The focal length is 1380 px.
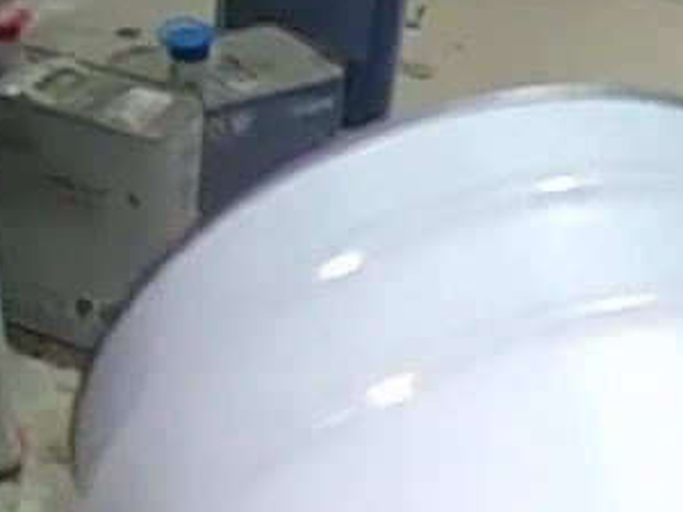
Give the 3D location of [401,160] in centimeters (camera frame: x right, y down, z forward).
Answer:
(1.6, -2.5, 37.1)

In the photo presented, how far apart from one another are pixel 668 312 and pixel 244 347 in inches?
4.29

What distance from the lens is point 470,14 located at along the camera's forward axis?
1.47 m

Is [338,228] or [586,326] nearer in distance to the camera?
[586,326]

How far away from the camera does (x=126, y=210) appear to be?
3.046 ft

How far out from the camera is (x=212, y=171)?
0.98 m

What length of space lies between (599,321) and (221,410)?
0.331 feet

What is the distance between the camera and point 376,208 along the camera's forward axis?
0.36 metres

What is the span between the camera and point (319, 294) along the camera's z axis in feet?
1.16

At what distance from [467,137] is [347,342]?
0.07 meters

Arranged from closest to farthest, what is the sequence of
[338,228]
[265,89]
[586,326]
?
1. [586,326]
2. [338,228]
3. [265,89]

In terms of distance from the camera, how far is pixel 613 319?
334 millimetres

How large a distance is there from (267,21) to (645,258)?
2.438 ft

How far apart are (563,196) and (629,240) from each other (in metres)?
0.02

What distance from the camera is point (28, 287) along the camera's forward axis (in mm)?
941

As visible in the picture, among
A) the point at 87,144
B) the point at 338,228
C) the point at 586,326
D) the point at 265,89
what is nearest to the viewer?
the point at 586,326

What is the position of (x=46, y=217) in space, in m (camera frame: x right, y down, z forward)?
(-0.197, -0.026, 0.920)

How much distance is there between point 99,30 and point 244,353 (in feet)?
3.81

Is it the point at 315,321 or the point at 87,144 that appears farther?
the point at 87,144

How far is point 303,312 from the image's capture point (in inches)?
13.92

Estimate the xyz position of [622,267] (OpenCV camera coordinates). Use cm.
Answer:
(7.0, 0.3, 34.7)

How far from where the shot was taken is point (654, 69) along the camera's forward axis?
1.58 m
